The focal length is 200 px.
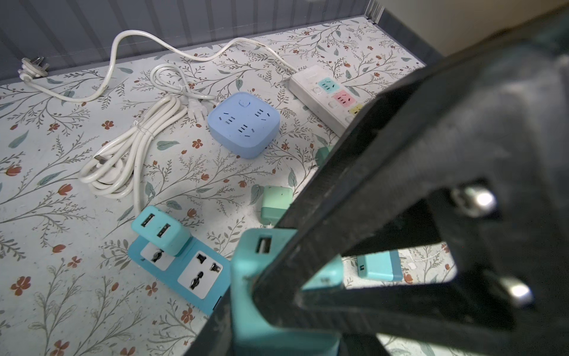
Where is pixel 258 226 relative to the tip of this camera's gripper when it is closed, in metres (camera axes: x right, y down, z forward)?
(-0.036, 0.011, 0.178)

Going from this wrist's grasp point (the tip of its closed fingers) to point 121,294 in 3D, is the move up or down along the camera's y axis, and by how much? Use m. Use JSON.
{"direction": "down", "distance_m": 0.068}

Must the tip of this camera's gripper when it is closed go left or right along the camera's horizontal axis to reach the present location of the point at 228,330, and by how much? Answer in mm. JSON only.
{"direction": "left", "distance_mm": 19}

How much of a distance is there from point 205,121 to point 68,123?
0.201 meters

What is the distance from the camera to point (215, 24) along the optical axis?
1.538ft

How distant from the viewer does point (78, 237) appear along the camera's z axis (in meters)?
0.238

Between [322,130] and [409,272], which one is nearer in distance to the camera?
[409,272]

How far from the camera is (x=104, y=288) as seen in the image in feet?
0.715

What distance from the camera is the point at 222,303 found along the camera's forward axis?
0.253ft

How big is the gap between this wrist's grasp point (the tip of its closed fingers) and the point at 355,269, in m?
0.202

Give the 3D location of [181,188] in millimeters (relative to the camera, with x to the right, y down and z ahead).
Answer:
(-147, 14, 284)

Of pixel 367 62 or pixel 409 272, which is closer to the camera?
pixel 409 272

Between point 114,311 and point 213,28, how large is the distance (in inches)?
20.97

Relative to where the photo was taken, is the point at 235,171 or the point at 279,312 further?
the point at 235,171

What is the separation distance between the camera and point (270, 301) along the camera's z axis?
62 mm

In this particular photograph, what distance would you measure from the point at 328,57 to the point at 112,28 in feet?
1.480

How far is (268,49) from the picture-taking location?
0.460m

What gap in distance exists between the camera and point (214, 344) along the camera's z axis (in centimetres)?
6.1

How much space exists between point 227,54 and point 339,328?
0.507 meters

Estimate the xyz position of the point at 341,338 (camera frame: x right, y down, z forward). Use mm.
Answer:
(20, 53, 71)

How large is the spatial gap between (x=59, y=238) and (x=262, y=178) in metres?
0.252

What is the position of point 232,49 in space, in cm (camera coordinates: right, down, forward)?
(-12.0, -27.4, 45.6)

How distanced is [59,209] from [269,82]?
37.5cm

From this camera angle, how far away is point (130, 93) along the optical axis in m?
0.355

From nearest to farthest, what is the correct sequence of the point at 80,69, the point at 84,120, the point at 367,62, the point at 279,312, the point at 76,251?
the point at 279,312, the point at 76,251, the point at 84,120, the point at 80,69, the point at 367,62

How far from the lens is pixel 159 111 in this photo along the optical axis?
0.304 meters

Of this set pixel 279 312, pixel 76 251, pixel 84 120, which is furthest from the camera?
pixel 84 120
